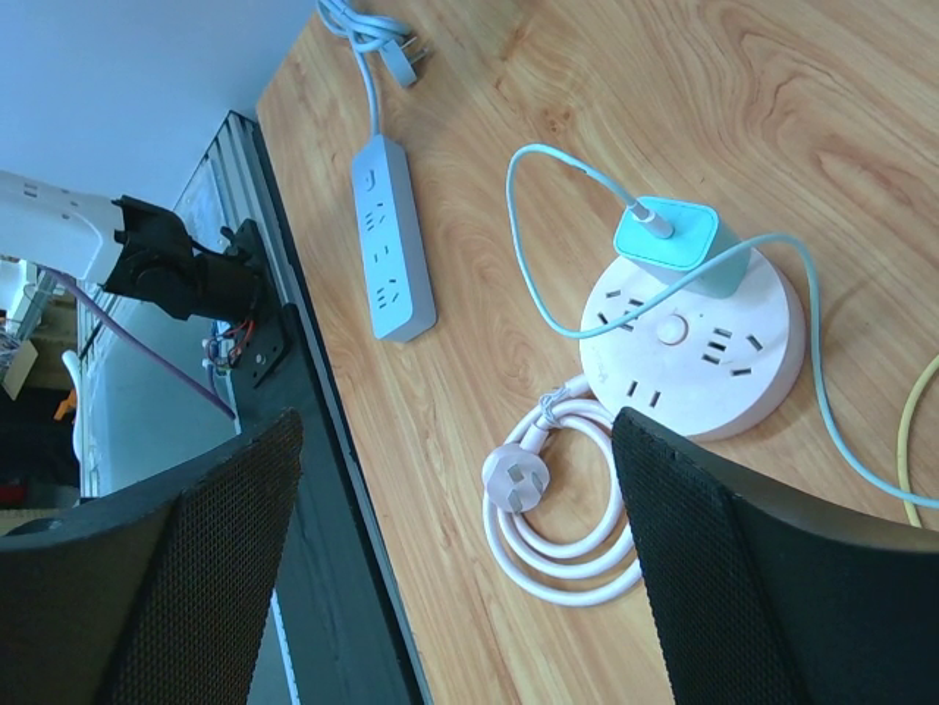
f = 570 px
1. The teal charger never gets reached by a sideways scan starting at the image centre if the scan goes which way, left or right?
left
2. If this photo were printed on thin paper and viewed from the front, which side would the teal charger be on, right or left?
right
